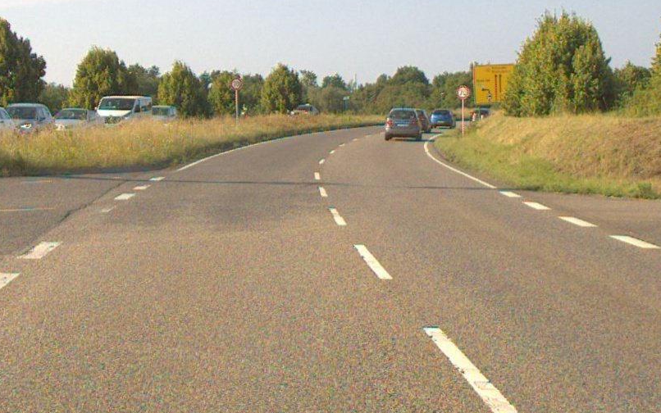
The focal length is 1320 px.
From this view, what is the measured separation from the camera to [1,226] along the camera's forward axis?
16971 millimetres

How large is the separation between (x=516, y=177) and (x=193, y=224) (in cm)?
1364

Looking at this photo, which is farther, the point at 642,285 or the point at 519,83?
the point at 519,83

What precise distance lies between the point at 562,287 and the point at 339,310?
2615 millimetres

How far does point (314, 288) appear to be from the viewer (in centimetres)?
1162

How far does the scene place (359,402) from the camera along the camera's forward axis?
709cm

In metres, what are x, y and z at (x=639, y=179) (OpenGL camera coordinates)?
(6.92, 0.59, -30.27)

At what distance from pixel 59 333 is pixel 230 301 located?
192 centimetres

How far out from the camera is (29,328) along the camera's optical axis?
30.2 feet

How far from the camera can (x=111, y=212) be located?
63.8 feet

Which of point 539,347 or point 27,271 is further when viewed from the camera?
point 27,271

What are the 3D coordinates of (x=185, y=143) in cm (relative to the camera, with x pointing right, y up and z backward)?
(-464, 192, -4226)

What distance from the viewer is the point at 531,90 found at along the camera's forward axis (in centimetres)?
6221

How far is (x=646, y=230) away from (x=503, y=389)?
11639mm

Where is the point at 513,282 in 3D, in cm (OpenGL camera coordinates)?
(169, -66, -1248)

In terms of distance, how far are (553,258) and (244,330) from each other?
5.96 metres

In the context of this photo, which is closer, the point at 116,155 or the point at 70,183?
the point at 70,183

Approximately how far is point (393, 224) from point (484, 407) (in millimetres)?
11281

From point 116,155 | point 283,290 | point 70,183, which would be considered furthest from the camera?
point 116,155

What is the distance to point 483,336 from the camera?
9282 millimetres

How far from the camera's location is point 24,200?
21697mm

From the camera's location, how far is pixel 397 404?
7085 millimetres

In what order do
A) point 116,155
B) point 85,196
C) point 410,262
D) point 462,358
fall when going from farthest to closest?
point 116,155
point 85,196
point 410,262
point 462,358
